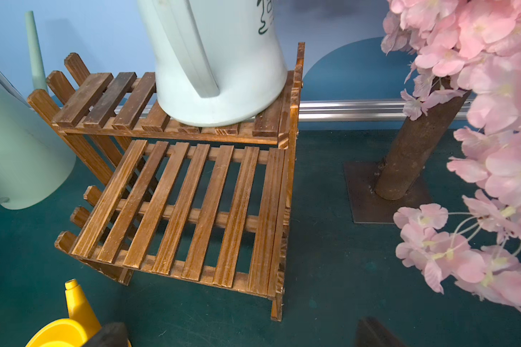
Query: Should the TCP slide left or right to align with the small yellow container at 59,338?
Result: left
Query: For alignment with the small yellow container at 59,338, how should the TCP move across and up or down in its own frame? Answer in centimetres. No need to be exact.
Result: left 23 centimetres, down 20 centimetres
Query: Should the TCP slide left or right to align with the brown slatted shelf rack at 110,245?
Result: left
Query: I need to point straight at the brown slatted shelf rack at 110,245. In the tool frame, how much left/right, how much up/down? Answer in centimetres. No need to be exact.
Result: left 17 centimetres, down 11 centimetres
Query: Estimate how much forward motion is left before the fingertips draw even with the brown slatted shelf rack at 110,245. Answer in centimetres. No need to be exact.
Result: 21 centimetres
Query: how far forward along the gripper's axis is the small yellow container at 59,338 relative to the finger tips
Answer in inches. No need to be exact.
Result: 6 inches
